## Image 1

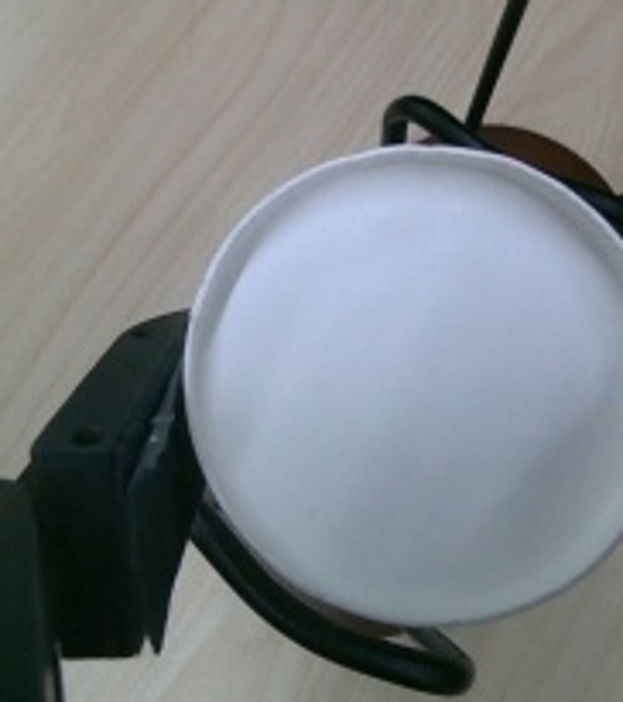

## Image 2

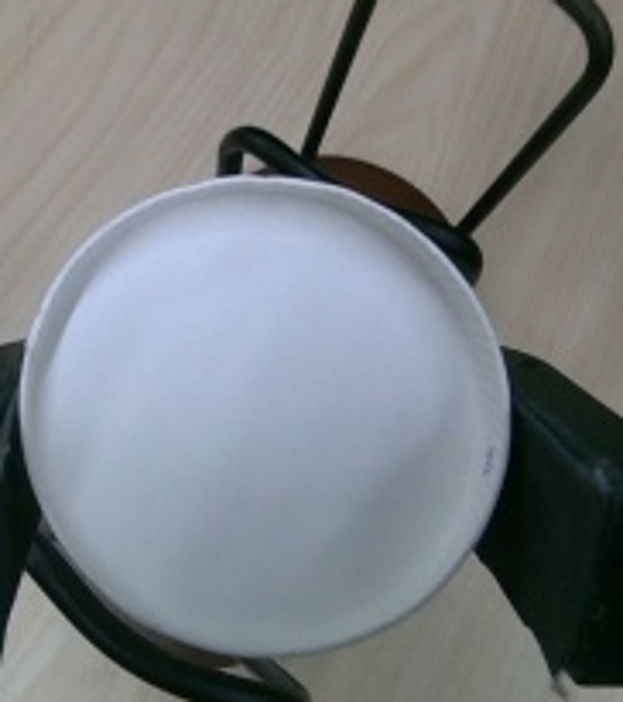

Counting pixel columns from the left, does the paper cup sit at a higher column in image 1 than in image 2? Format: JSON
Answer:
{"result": "yes"}
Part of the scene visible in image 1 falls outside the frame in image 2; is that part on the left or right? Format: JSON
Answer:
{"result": "left"}
